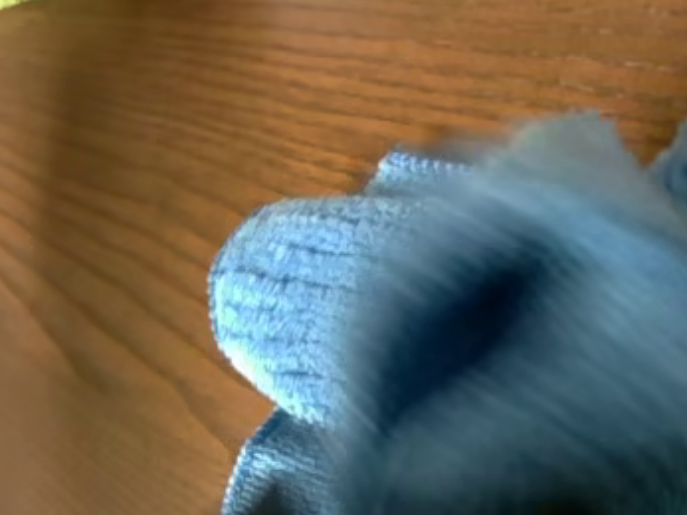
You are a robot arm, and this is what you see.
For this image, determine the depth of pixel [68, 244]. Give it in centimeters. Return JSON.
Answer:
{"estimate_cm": 26.3}
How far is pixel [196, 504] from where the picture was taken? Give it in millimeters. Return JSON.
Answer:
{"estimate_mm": 198}
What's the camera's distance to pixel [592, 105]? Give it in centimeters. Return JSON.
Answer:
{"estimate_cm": 15.0}
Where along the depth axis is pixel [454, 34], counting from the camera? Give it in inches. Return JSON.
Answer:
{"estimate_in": 7.0}
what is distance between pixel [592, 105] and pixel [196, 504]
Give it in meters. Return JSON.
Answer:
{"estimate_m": 0.160}
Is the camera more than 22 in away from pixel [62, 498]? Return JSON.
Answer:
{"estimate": false}
